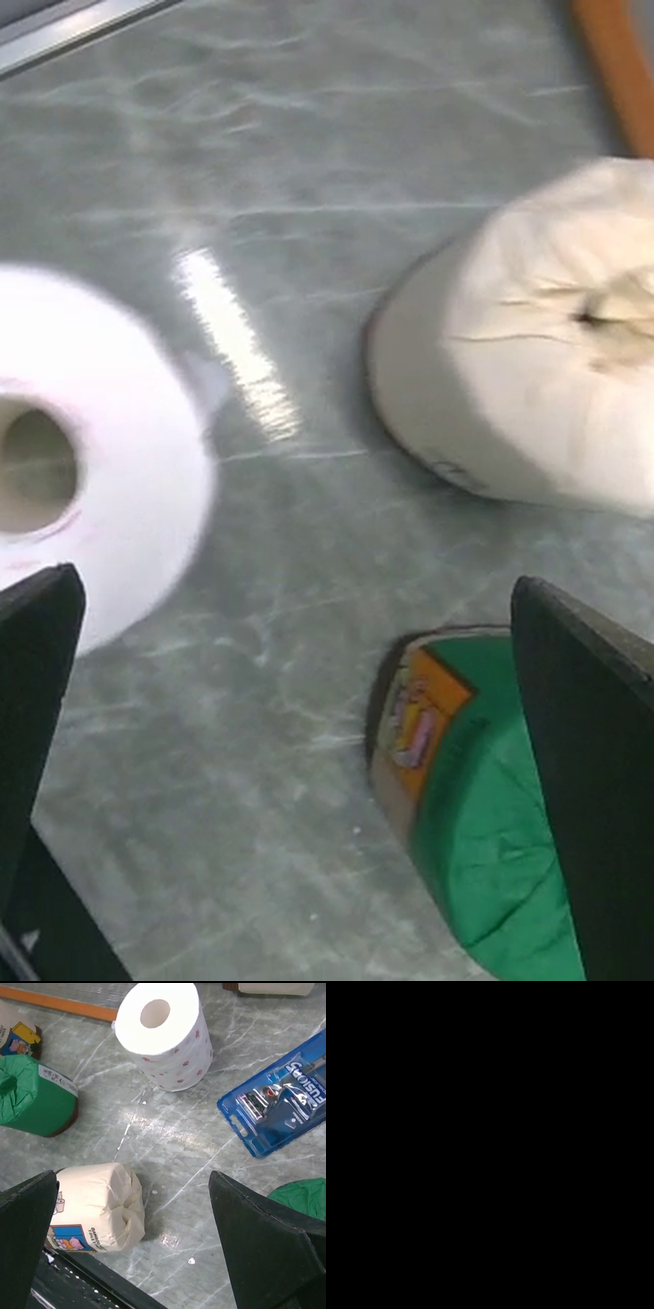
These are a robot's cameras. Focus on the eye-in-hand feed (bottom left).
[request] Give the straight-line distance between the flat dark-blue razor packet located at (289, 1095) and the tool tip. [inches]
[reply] 11.2
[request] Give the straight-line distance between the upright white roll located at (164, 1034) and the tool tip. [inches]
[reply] 8.7
